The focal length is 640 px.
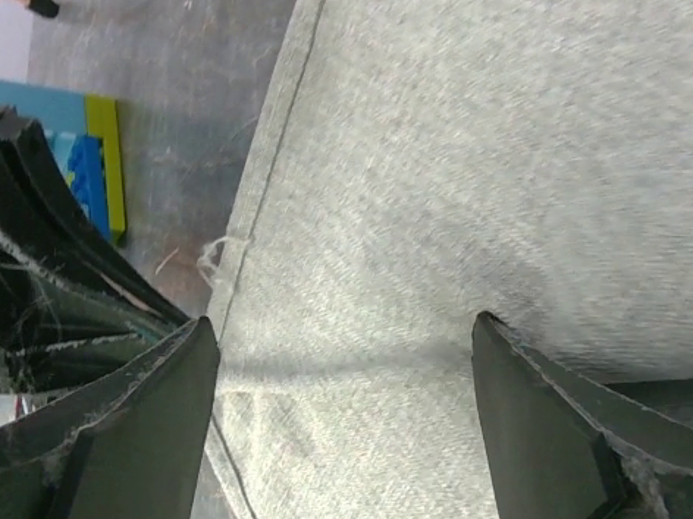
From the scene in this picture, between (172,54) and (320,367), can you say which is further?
(172,54)

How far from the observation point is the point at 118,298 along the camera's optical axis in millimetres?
241

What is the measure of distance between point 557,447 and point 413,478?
92mm

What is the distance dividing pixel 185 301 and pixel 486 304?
0.632 ft

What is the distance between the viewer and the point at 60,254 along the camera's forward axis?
0.754 feet

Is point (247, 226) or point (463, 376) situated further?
point (247, 226)

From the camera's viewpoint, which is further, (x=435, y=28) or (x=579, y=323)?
(x=435, y=28)

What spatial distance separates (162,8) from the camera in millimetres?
355

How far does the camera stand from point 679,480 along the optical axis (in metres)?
0.057

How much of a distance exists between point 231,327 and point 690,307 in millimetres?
178

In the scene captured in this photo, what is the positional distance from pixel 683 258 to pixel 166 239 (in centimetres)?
26.8

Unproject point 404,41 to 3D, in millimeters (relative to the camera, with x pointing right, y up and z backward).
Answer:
(16, 60, -175)

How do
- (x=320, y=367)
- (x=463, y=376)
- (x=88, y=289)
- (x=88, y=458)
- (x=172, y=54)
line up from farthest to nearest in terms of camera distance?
(x=172, y=54), (x=88, y=289), (x=320, y=367), (x=463, y=376), (x=88, y=458)

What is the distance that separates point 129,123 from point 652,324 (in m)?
0.347

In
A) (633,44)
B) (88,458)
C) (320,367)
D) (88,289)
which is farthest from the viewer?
(88,289)

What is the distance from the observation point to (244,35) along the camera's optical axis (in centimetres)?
27.1

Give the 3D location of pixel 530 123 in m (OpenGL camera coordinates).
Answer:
(0.043, 0.032, -0.148)

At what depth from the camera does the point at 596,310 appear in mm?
133

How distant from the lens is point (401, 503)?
0.579 ft

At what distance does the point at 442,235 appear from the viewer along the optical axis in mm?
169

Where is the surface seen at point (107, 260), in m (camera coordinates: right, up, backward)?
(-0.093, 0.000, -0.248)

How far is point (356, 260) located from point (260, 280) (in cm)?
5.3

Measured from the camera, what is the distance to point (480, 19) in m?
0.162
